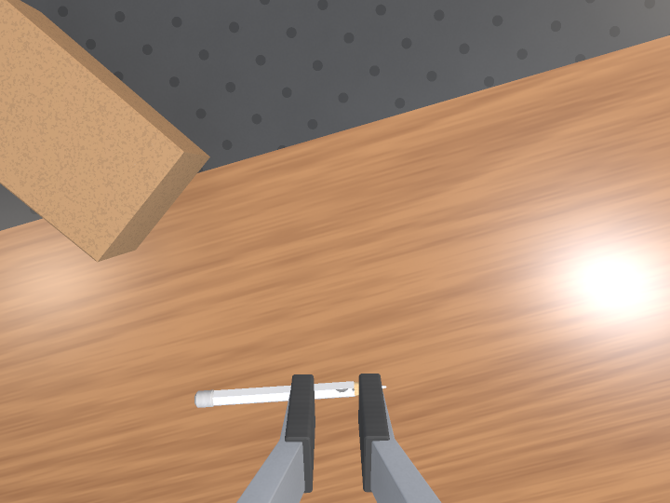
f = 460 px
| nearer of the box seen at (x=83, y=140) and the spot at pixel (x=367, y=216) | The box seen at (x=83, y=140) |
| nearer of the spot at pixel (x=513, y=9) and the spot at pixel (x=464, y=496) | The spot at pixel (x=513, y=9) |
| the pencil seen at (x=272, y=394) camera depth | 20.6 cm |
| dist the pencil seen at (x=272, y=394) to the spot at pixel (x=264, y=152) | 10.6 cm |
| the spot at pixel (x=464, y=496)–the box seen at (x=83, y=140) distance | 22.3 cm |
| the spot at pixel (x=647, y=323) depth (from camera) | 20.4 cm |
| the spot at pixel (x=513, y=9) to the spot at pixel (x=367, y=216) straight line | 10.2 cm |
